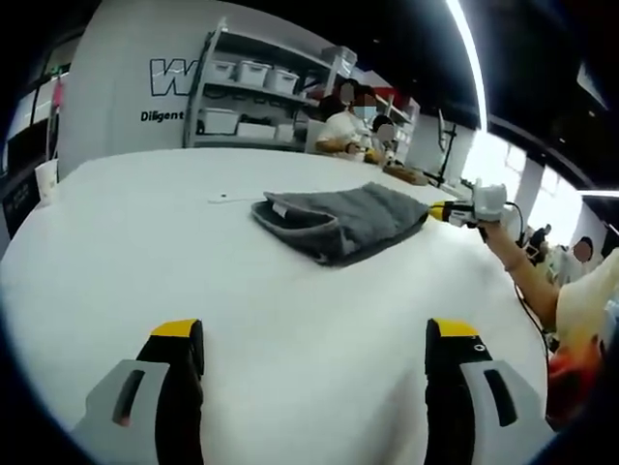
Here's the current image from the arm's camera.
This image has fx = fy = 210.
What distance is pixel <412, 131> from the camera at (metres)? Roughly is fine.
about 4.44 metres
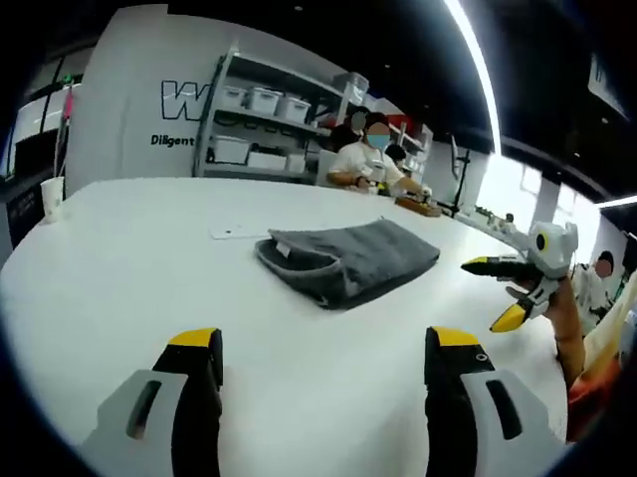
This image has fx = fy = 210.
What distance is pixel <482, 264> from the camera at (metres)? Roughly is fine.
about 0.27 metres
